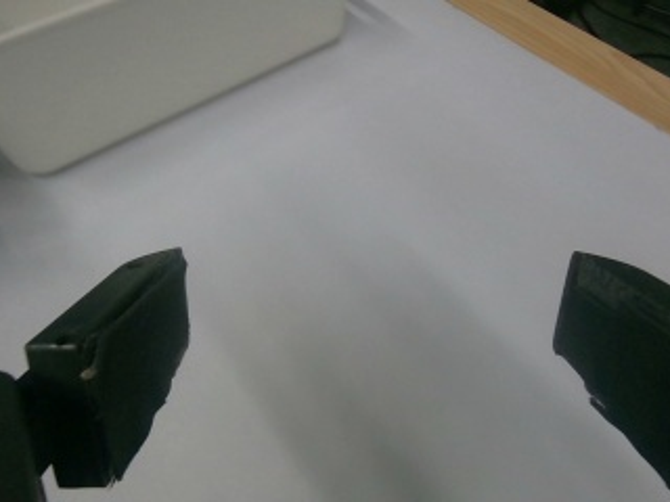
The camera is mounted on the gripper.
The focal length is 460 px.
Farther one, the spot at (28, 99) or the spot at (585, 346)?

spot at (28, 99)

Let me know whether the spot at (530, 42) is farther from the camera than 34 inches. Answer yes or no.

No

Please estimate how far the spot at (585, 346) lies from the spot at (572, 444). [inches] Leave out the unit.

6.6

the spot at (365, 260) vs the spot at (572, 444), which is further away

spot at (365, 260)

